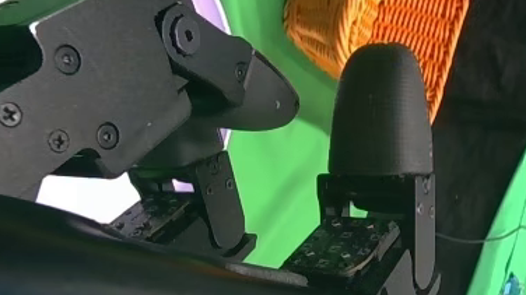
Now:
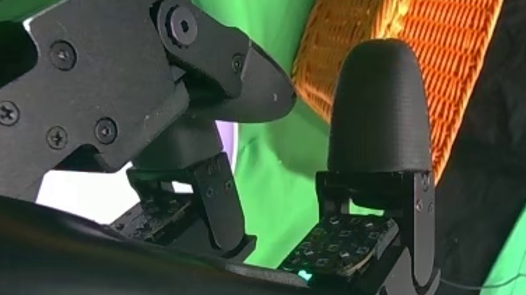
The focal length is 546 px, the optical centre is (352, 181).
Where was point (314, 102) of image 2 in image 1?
[306, 45]
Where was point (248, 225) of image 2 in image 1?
[251, 168]
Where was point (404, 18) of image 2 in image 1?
out of view
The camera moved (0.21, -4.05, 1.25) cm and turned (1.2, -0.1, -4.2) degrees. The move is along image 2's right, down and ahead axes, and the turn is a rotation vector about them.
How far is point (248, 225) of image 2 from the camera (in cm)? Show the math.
Match in image 1: (251, 168)
Lens distortion: small
With the camera's turn undone = (251, 168) rotated by (-1.2, 0.1, 4.2) degrees = (253, 172)
Shift in y = 172 - 225 = -53 px
Pixels from centre = 172 - 181 = -9 px
Depth = (focal length × move down - pixels from centre × move ahead) / shift = (546 × (-4.05) - (-9) × 1.25) / (-53) = (-2211.3 - (-11.25)) / (-53) = -2200.05 / (-53) = 41.5 cm
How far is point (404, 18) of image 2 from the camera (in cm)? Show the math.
Match in image 1: out of view, so can't triangulate
Depth ≈ 53.4 cm
